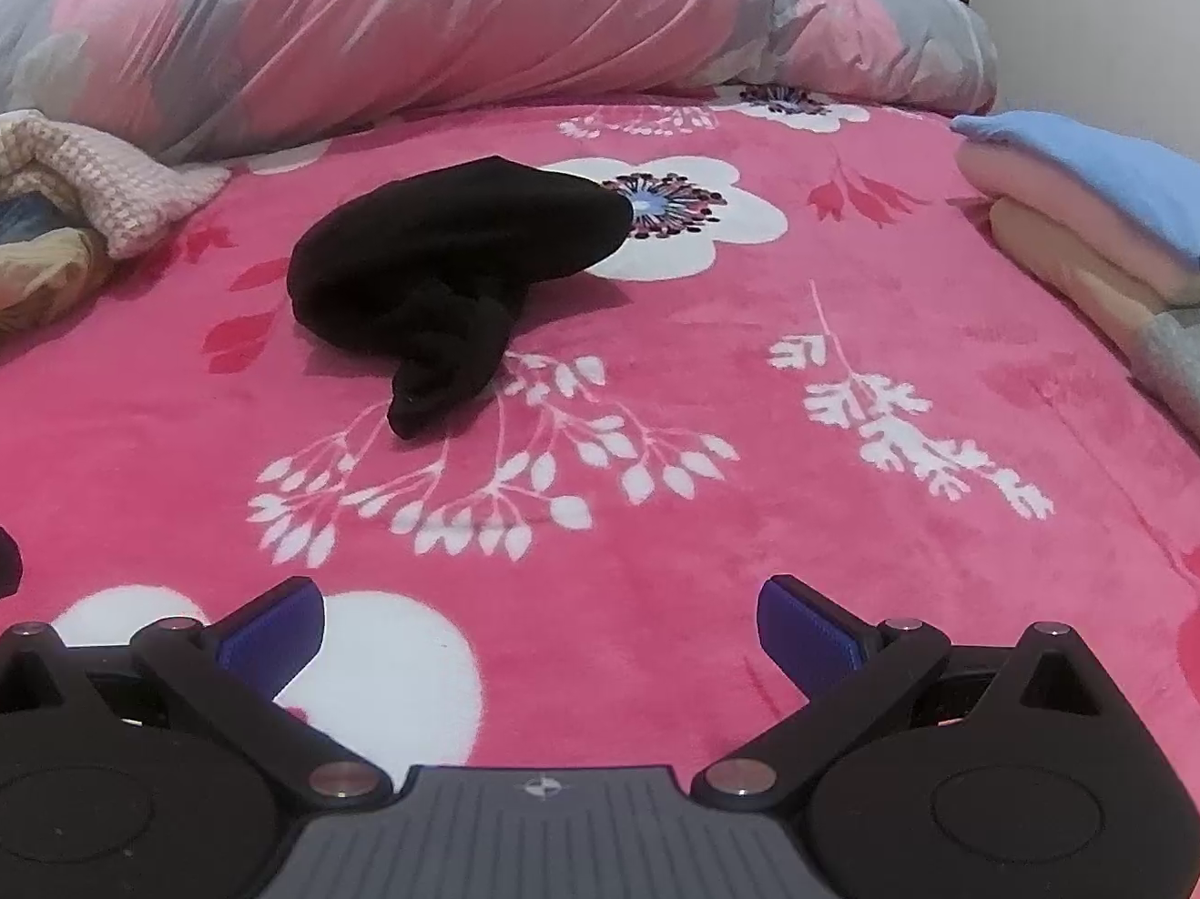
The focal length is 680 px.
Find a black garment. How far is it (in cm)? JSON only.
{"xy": [420, 270], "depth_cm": 34.4}
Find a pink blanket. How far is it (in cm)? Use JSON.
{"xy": [814, 377], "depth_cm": 33.4}
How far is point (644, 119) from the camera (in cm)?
70.2
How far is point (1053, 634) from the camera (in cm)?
7.7
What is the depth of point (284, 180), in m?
0.63
